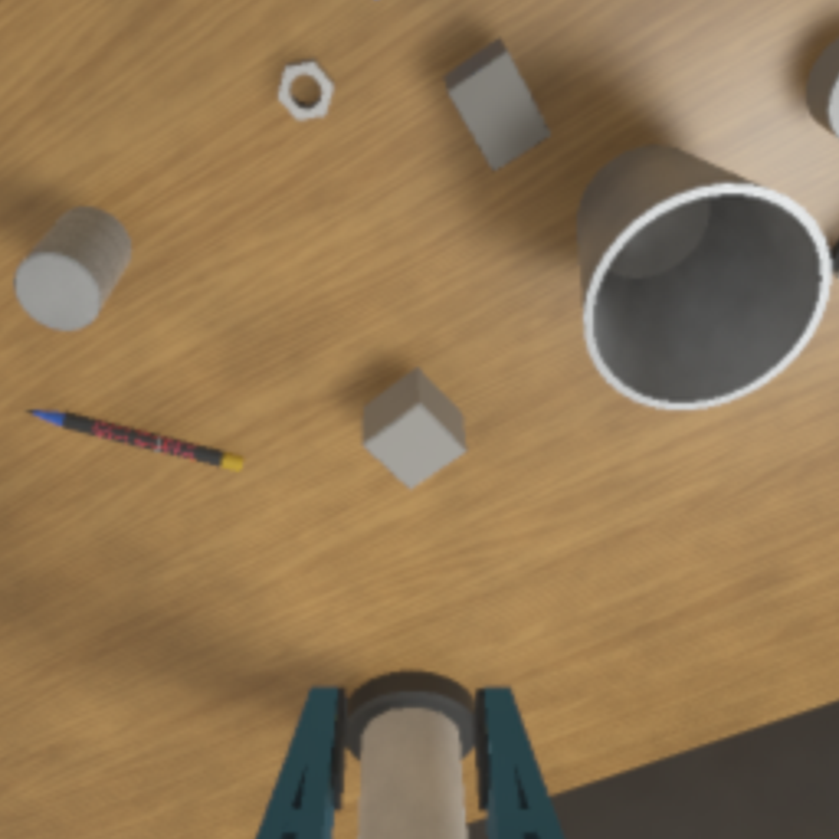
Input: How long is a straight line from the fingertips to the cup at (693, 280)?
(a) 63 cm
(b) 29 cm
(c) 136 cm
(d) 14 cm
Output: b
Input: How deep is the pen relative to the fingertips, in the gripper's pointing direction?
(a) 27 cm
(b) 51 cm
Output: a
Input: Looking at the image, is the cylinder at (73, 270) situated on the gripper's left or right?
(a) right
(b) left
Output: b
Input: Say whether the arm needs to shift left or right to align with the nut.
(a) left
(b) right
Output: a
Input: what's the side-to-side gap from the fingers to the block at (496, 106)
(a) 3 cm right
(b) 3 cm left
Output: a
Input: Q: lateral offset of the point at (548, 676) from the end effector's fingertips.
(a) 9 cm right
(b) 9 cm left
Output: a
